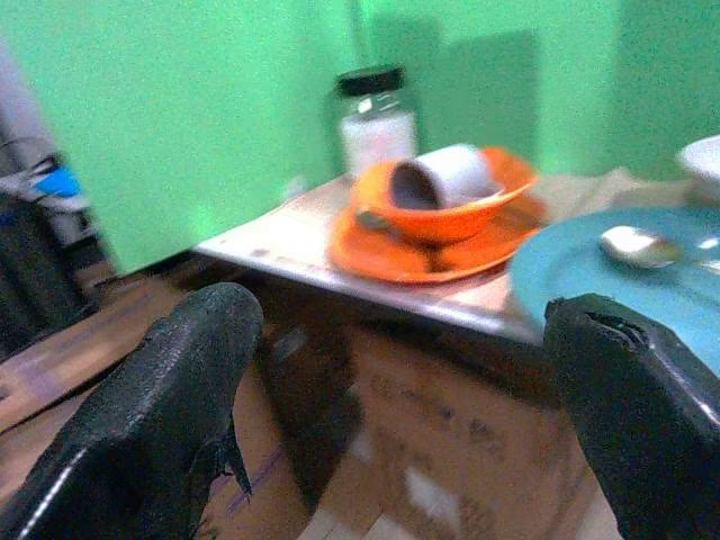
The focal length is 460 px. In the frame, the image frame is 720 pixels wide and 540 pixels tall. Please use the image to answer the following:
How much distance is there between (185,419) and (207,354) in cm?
1.1

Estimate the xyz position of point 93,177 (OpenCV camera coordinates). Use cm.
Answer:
(-28.9, -10.0, 48.6)

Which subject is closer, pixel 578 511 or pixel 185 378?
pixel 185 378

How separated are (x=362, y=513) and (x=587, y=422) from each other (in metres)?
0.935

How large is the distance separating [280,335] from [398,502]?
391 millimetres

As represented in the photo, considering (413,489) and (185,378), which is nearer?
(185,378)

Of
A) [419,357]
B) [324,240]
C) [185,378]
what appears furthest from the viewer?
[419,357]

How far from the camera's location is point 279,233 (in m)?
0.553

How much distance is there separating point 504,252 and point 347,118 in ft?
1.053

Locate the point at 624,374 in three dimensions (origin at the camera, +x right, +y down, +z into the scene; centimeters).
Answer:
(4.1, 1.6, 7.2)

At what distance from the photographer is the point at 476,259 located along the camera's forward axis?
41.2cm

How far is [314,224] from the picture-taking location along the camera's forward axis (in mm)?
555

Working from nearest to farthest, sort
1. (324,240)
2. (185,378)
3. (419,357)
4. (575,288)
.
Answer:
(185,378) < (575,288) < (324,240) < (419,357)

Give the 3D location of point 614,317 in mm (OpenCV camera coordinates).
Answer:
(43, 8, 79)

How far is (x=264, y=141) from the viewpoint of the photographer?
60.0 centimetres

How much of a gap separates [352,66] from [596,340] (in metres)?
0.664

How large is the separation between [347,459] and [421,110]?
746 millimetres

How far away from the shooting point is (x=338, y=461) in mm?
1004

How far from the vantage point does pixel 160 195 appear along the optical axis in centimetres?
53.2

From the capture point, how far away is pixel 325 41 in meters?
0.629

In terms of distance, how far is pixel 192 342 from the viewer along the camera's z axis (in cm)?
7.2

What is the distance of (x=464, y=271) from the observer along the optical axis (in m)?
0.382
